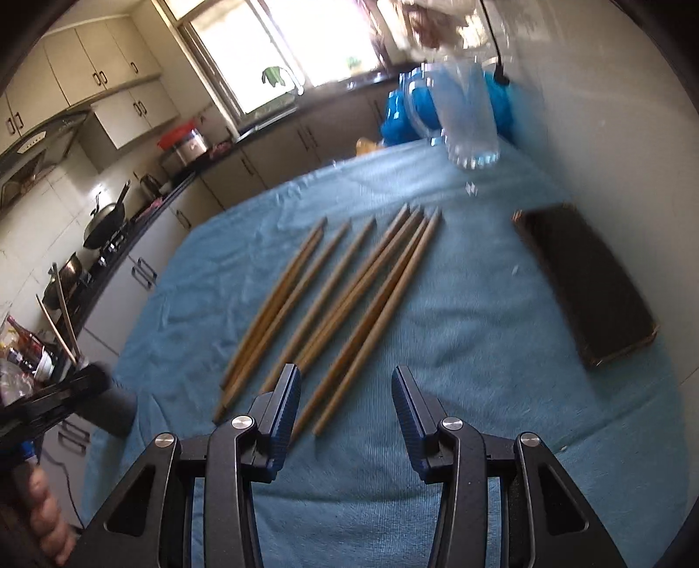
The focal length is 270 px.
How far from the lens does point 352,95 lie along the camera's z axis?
1.022 meters

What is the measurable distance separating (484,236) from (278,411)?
0.225 meters

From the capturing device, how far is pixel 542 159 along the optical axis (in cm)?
36.9

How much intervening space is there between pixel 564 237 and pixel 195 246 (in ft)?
1.985

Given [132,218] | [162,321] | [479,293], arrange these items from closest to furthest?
[479,293] → [162,321] → [132,218]

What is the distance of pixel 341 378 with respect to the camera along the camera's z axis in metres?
0.188

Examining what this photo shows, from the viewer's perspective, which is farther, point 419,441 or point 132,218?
point 132,218

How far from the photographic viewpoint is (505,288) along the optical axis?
0.590 feet

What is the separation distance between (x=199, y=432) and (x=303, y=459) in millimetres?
116

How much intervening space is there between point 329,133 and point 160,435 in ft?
4.746

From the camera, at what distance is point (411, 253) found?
0.782 ft

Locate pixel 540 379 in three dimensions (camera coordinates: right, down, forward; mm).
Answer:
(122, 48, 129)

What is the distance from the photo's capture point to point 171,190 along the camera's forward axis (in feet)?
3.979

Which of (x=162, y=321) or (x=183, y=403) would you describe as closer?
(x=183, y=403)

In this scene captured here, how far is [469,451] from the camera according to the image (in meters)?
0.063

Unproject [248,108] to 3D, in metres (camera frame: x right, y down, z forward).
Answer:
(-0.734, -1.482, 1.570)

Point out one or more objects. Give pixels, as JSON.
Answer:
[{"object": "dark flat case", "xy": [585, 284]}]

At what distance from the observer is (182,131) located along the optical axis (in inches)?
54.04
